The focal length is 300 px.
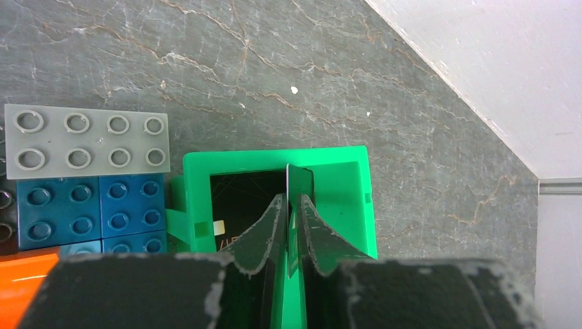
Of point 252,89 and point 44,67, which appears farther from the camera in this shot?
point 252,89

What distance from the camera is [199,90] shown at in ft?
0.711

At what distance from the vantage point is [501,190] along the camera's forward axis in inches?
20.27

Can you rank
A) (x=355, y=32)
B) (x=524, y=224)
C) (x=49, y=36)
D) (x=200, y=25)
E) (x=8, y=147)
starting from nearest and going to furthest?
(x=8, y=147), (x=49, y=36), (x=200, y=25), (x=355, y=32), (x=524, y=224)

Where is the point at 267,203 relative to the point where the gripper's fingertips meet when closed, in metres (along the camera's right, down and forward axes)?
(-0.017, 0.007, 0.054)

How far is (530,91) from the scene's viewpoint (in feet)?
1.346

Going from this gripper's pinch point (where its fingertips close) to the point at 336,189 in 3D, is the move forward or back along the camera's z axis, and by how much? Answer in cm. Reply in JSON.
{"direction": "forward", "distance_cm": 6.2}

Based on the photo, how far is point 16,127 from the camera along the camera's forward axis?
0.401 feet

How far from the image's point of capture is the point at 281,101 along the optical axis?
0.258 metres

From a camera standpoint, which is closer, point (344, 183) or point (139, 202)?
point (139, 202)

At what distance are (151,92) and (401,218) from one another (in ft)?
0.939

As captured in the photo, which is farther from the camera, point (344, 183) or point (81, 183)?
point (344, 183)

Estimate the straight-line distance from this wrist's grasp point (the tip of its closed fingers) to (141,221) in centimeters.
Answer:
8.5

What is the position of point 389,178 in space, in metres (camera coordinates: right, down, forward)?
(0.106, 0.014, 0.336)

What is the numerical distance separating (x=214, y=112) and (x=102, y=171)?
0.099 meters

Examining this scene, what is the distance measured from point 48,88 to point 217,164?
115 millimetres

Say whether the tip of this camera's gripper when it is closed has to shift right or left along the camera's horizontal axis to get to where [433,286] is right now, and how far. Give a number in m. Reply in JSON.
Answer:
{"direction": "right", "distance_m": 0.017}

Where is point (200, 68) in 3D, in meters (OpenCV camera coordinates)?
(-0.071, -0.072, 0.218)

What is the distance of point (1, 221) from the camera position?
5.67 inches

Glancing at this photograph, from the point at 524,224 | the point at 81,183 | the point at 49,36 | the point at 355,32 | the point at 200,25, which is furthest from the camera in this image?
the point at 524,224

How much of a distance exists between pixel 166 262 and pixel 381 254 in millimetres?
318

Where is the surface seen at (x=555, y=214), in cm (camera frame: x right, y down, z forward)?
(55.3, 10.3, 62.7)

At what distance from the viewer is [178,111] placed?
0.207 meters

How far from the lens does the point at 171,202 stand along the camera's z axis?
0.191m

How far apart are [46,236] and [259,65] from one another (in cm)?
18.2

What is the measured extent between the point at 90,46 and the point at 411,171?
33.2 cm

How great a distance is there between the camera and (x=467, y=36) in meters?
0.353
